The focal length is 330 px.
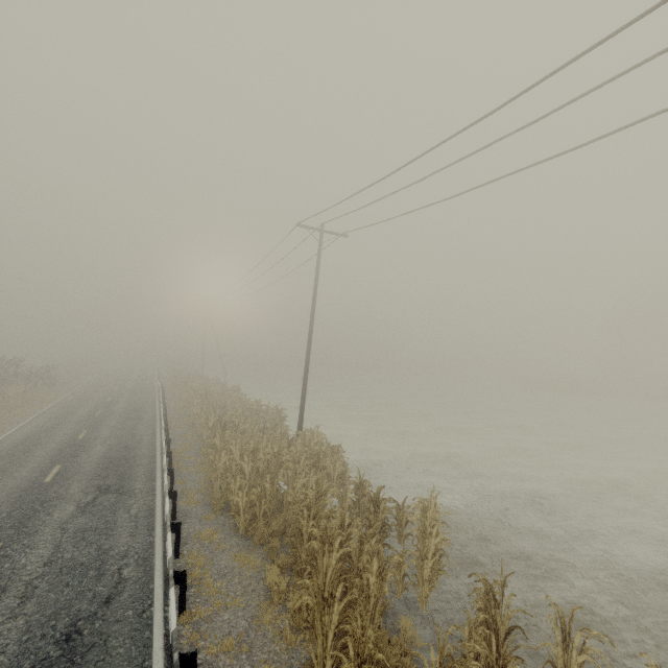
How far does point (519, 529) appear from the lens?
11180 mm

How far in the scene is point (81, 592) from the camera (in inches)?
279

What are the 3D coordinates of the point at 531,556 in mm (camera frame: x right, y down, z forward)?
(5760, 6489, 9727)

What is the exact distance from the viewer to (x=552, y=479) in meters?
16.0

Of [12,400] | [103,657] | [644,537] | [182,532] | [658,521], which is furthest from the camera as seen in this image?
[12,400]

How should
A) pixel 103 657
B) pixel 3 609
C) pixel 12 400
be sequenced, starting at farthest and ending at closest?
pixel 12 400 > pixel 3 609 > pixel 103 657

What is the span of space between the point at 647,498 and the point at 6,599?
2154 cm

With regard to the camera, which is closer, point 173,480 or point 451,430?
point 173,480

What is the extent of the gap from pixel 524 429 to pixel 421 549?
23.2 meters

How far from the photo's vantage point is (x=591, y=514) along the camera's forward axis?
1258 centimetres

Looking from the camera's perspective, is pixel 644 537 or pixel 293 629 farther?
pixel 644 537

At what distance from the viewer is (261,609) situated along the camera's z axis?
278 inches

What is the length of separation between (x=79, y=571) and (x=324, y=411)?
23677mm

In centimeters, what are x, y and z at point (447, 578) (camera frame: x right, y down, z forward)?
(294, 635, 866)

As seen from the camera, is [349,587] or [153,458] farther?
[153,458]

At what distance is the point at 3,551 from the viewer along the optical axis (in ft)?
27.0

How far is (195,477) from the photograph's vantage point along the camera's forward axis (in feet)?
45.0

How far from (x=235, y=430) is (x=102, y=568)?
345 inches

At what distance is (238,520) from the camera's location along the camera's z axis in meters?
9.85

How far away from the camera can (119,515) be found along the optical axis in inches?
402

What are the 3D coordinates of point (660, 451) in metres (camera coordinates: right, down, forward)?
(21.74, 7.83, 22.27)
